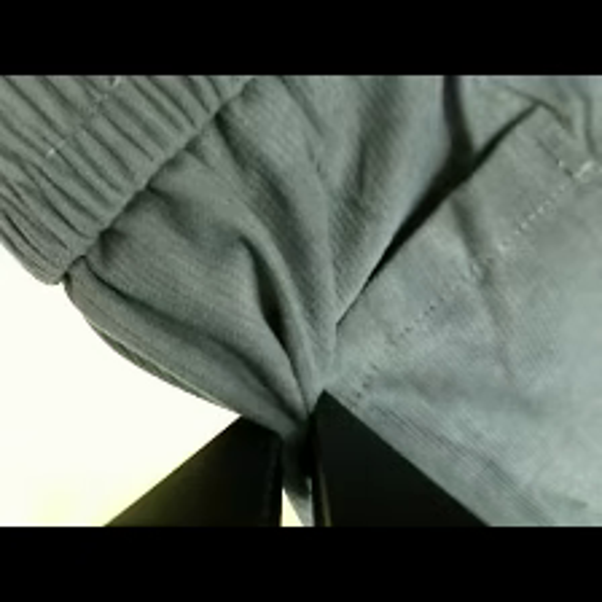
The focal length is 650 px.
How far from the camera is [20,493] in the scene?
211mm

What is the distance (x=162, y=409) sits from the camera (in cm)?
21.4

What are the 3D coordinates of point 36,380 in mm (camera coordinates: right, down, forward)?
(-76, 21, 200)

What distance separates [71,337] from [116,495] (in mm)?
60

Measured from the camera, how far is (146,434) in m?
0.22

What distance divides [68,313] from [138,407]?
39mm

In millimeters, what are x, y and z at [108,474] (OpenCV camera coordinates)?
(-58, 55, 217)

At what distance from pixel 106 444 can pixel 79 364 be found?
0.03 meters

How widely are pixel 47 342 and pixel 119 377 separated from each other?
0.03 meters

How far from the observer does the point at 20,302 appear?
19.2cm

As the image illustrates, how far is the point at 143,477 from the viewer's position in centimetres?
22.1

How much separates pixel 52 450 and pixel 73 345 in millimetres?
37

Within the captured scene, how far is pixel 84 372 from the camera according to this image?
20.4 centimetres

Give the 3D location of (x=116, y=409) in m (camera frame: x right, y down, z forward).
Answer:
(-0.053, 0.032, 0.210)

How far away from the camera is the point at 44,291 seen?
7.57 inches

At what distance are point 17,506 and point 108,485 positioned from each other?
1.16 inches

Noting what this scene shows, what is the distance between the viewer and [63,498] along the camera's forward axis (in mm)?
215

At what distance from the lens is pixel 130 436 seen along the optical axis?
215mm
